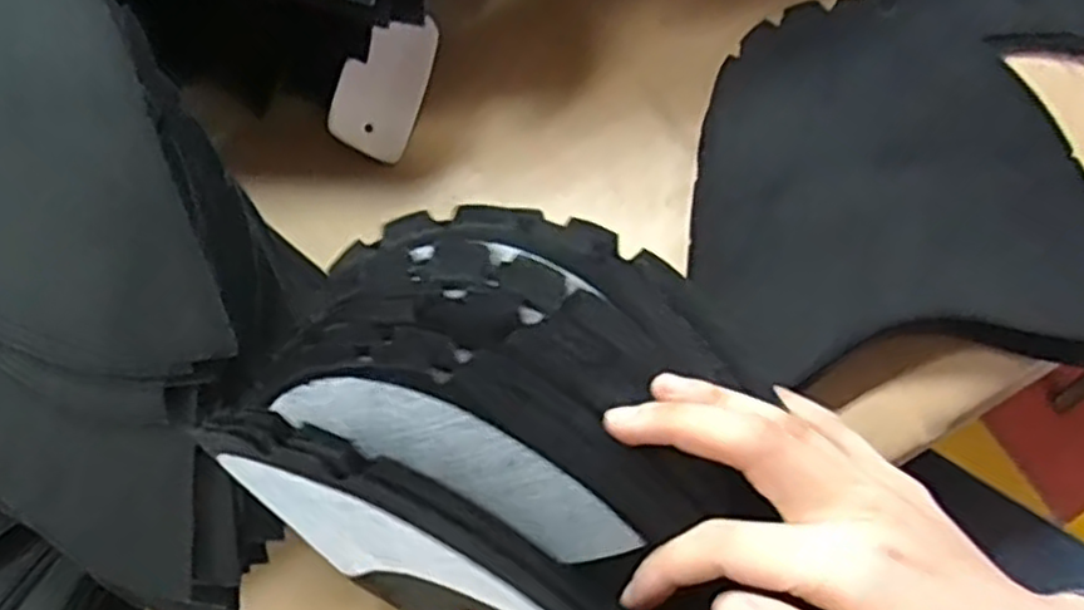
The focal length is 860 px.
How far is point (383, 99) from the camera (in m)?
0.531
